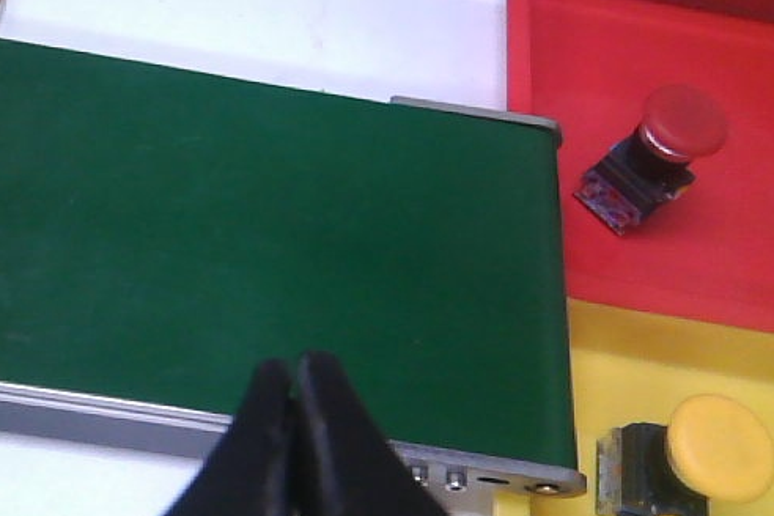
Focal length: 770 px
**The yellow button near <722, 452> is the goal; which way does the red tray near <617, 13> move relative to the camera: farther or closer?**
closer

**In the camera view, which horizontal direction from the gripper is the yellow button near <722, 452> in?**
right

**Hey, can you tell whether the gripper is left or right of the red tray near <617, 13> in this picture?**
left

